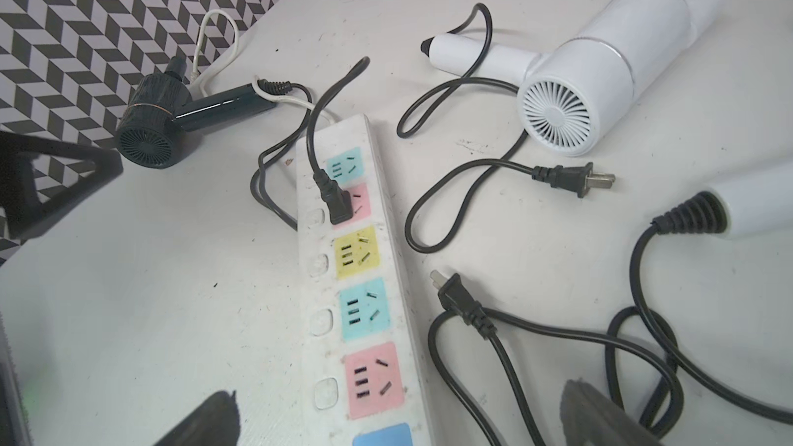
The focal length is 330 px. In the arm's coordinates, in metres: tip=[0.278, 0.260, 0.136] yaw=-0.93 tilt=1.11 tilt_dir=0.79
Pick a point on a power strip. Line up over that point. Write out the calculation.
Power strip: at (316, 296)
Going straight down, the gripper lands at: (451, 438)
Offset right in the picture ~ -0.081 m
Offset up in the picture ~ 0.078 m
Picture right, in the arm's axes = (cos(yaw), sin(yaw)) = (cos(-0.93), sin(-0.93)) = (0.598, -0.802)
Picture up, in the arm's axes = (-sin(yaw), cos(yaw)) = (0.802, 0.598)
Move = offset right * picture right + offset up * picture up = -0.081 * (0.598, -0.802) + 0.078 * (0.802, 0.598) = (0.014, 0.112) m
Target = tip + move = (0.278, 0.260) + (0.014, 0.112) = (0.292, 0.372) m
Length of the move = sqrt(0.014**2 + 0.112**2) = 0.113 m
Lined up to begin with (within 0.02 m)? 0.113 >= 0.02, so no
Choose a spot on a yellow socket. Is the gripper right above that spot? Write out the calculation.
Yellow socket: at (355, 254)
Going straight down, the gripper lands at: (451, 438)
Offset right in the picture ~ -0.052 m
Offset up in the picture ~ 0.105 m
Picture right, in the arm's axes = (cos(yaw), sin(yaw)) = (cos(-0.93), sin(-0.93)) = (0.598, -0.802)
Picture up, in the arm's axes = (-sin(yaw), cos(yaw)) = (0.802, 0.598)
Move = offset right * picture right + offset up * picture up = -0.052 * (0.598, -0.802) + 0.105 * (0.802, 0.598) = (0.053, 0.104) m
Target = tip + move = (0.278, 0.260) + (0.053, 0.104) = (0.331, 0.364) m
Length of the move = sqrt(0.053**2 + 0.104**2) = 0.117 m
Lined up (within 0.02 m)? 0.117 >= 0.02, so no
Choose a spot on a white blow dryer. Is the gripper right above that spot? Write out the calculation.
White blow dryer: at (598, 75)
Going straight down, the gripper lands at: (451, 438)
Offset right in the picture ~ 0.126 m
Offset up in the picture ~ 0.182 m
Picture right, in the arm's axes = (cos(yaw), sin(yaw)) = (cos(-0.93), sin(-0.93)) = (0.598, -0.802)
Picture up, in the arm's axes = (-sin(yaw), cos(yaw)) = (0.802, 0.598)
Move = offset right * picture right + offset up * picture up = 0.126 * (0.598, -0.802) + 0.182 * (0.802, 0.598) = (0.221, 0.008) m
Target = tip + move = (0.278, 0.260) + (0.221, 0.008) = (0.499, 0.268) m
Length of the move = sqrt(0.221**2 + 0.008**2) = 0.221 m
Lined up (within 0.02 m)? 0.221 >= 0.02, so no
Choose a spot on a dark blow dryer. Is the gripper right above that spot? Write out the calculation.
Dark blow dryer: at (158, 131)
Going straight down, the gripper lands at: (451, 438)
Offset right in the picture ~ -0.313 m
Offset up in the picture ~ 0.297 m
Picture right, in the arm's axes = (cos(yaw), sin(yaw)) = (cos(-0.93), sin(-0.93)) = (0.598, -0.802)
Picture up, in the arm's axes = (-sin(yaw), cos(yaw)) = (0.802, 0.598)
Move = offset right * picture right + offset up * picture up = -0.313 * (0.598, -0.802) + 0.297 * (0.802, 0.598) = (0.051, 0.429) m
Target = tip + move = (0.278, 0.260) + (0.051, 0.429) = (0.329, 0.689) m
Length of the move = sqrt(0.051**2 + 0.429**2) = 0.432 m
Lined up (within 0.02 m)? 0.432 >= 0.02, so no
